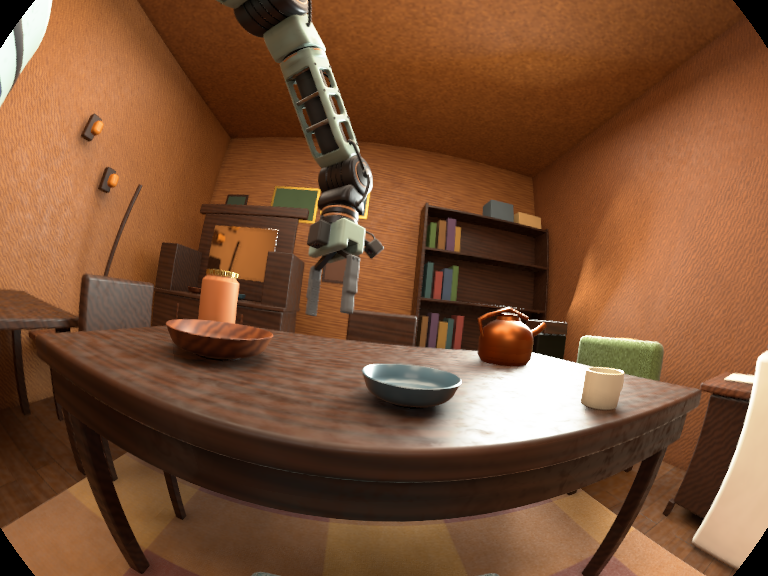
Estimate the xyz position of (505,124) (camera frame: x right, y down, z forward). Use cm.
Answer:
(128.0, -172.3, 231.9)

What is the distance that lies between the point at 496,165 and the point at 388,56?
2106mm

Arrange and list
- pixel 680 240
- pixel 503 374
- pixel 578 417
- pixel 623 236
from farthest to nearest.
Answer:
pixel 623 236
pixel 680 240
pixel 503 374
pixel 578 417

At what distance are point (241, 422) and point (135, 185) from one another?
254.1cm

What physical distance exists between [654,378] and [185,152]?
4.34 m

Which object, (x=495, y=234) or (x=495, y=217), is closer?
(x=495, y=217)

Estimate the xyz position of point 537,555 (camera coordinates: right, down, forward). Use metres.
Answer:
(0.586, 1.021, 0.554)

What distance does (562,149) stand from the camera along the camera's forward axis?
7.978ft

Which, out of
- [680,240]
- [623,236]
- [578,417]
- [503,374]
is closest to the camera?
[578,417]

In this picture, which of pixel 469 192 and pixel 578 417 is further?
pixel 469 192

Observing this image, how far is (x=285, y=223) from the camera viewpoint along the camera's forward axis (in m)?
2.28

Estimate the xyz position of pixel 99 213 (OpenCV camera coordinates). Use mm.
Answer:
(-2140, -560, 1187)

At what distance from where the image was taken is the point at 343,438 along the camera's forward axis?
29.3 cm

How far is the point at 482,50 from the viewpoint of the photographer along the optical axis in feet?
4.76

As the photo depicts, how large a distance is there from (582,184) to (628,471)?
2.68 metres

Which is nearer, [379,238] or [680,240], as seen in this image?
[680,240]

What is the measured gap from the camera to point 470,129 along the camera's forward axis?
8.352 feet

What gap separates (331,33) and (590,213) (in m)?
2.87

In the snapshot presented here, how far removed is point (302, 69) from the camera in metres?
0.33

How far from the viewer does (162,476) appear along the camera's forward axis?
0.73m

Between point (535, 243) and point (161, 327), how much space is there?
3.60 meters

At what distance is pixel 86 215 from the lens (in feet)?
3.46

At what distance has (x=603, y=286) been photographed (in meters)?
1.94
